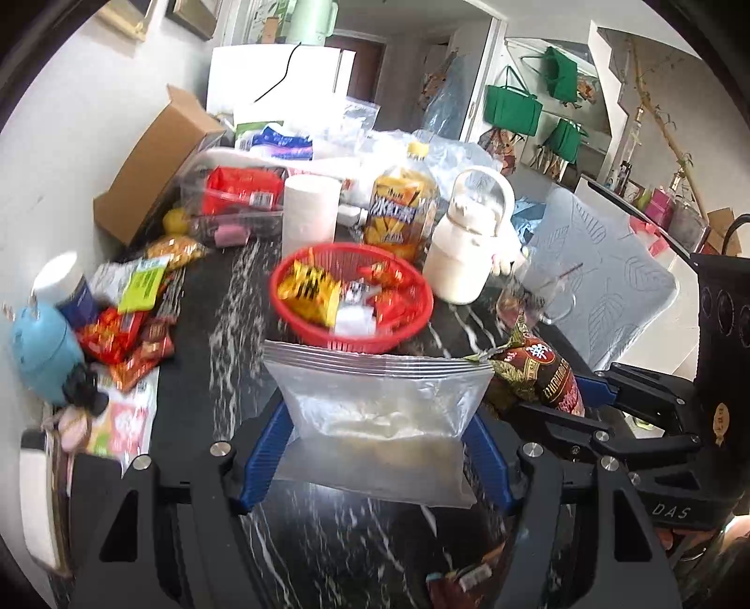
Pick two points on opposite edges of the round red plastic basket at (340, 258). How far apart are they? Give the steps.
Actual size ~ 17.3 cm
Opposite edges: (270, 289), (432, 305)
Apparent size = sqrt((432 - 270)**2 + (305 - 289)**2) = 163 px
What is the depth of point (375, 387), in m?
0.100
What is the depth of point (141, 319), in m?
0.253
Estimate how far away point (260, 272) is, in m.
0.393
